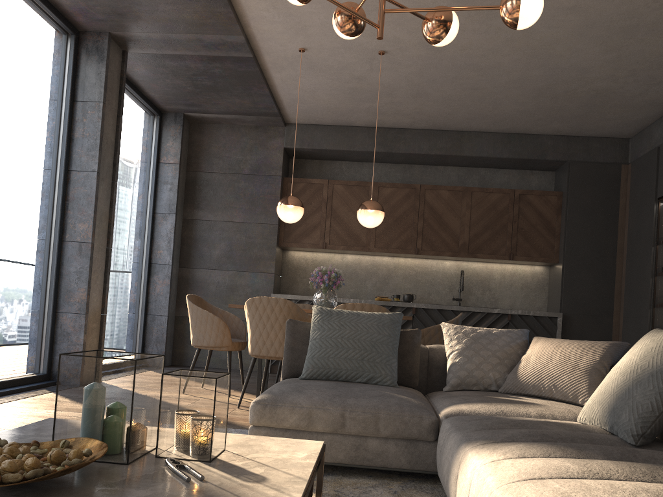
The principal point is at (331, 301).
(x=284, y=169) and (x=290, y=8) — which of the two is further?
(x=284, y=169)

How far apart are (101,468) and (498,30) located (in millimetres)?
4428

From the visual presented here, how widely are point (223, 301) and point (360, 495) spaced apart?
196 inches

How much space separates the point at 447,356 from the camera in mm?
3253

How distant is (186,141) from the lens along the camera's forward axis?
700cm

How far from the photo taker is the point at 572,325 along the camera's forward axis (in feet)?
21.8

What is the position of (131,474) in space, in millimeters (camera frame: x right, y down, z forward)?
(-467, 405, 1333)

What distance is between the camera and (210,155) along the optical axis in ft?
23.2

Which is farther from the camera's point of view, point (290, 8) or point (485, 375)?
point (290, 8)

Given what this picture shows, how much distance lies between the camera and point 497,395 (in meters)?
2.91

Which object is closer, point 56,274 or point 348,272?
point 56,274

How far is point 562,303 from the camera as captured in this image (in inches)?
262

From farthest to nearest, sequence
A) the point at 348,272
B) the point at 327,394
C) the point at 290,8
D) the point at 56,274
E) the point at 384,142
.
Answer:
1. the point at 348,272
2. the point at 384,142
3. the point at 56,274
4. the point at 290,8
5. the point at 327,394

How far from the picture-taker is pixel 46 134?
4563 millimetres

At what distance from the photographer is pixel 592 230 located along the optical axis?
667cm

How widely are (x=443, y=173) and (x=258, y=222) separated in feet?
8.00

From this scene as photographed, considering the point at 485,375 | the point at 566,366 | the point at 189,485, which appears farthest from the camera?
the point at 485,375

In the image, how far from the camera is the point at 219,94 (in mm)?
6105

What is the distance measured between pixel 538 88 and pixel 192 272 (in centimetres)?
434

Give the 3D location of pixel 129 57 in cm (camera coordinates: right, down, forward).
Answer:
(-189, -227, 534)

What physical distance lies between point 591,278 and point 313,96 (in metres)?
3.78

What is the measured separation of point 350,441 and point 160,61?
173 inches

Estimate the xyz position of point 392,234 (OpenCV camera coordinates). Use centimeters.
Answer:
(74, -81, 700)
